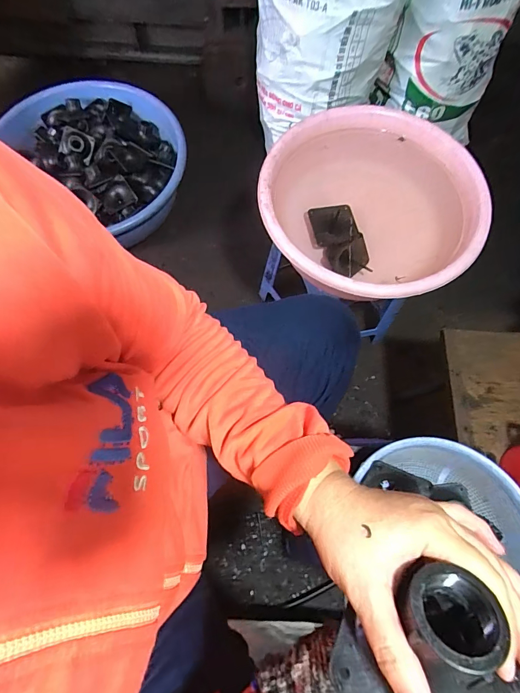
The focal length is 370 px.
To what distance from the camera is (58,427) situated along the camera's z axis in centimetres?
16.5

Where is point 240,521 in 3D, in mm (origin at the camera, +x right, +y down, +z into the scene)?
(-54, 486, 1038)

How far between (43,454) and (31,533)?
35 mm

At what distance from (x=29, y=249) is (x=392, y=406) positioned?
1090 millimetres

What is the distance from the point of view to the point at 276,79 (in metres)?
1.131

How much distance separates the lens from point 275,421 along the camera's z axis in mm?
268

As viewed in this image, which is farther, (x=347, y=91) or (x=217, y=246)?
(x=217, y=246)

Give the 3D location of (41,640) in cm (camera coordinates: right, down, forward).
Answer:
(-9.5, 12.7, 16.2)

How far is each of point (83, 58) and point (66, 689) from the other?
7.056 feet

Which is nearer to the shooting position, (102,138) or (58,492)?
(58,492)

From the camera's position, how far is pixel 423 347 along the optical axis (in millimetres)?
1091

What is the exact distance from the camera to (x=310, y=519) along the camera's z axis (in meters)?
0.238

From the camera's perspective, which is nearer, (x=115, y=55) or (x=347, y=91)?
(x=347, y=91)

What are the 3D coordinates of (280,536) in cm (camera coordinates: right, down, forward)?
(5.5, 51.2, 101.2)

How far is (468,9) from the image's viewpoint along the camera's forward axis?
1.037 metres

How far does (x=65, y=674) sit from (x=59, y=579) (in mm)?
43

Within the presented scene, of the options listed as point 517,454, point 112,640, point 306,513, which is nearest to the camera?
point 112,640

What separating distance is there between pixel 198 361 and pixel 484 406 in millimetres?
635

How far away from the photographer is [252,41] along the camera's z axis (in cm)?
130.2

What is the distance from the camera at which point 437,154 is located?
30.81 inches

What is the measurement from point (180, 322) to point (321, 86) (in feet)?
3.649

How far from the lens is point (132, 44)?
153.3 centimetres

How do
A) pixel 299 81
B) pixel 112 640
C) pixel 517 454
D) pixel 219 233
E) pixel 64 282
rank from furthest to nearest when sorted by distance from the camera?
pixel 219 233 > pixel 299 81 > pixel 517 454 > pixel 112 640 > pixel 64 282
